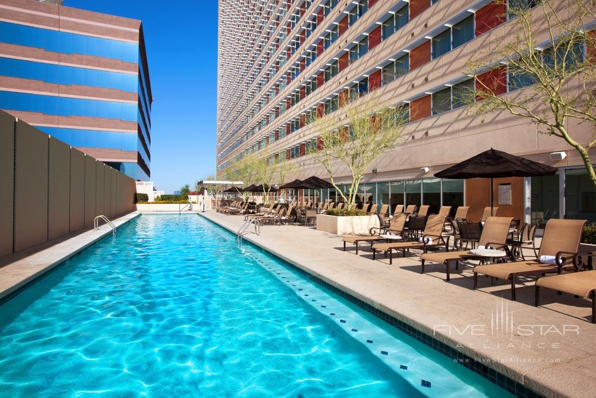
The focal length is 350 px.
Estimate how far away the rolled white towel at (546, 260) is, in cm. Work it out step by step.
Endpoints: (539, 258), (556, 260)
Real span ≈ 27.7 cm
Span in pixels = √((556 − 539)² + (260 − 258)²) = 17 px
Distance from the camera = focal length × real span ÷ span in pixels = 350 × 27.7 ÷ 17 = 570.3 cm
